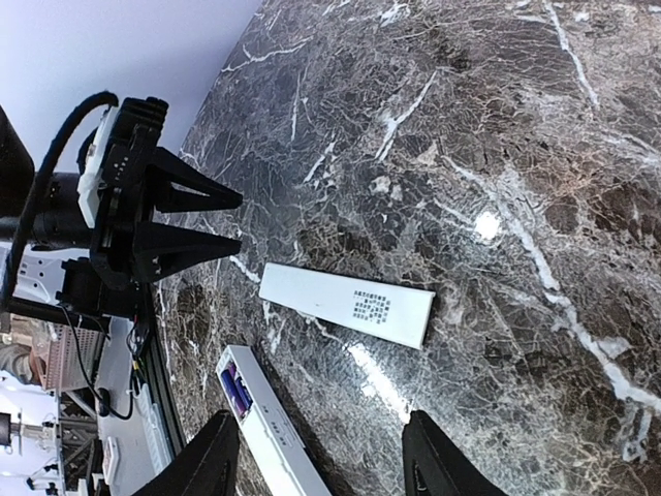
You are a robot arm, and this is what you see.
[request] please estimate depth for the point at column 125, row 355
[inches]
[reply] approx. 22.7 in
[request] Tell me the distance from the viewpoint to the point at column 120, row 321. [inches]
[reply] approx. 26.0 in
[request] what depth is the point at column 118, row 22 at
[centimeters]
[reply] approx. 45.5 cm
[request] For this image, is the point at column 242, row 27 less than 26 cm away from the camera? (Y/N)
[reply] N
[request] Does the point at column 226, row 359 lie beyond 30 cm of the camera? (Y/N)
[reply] N
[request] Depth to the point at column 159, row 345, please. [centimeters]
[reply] approx. 44.7 cm
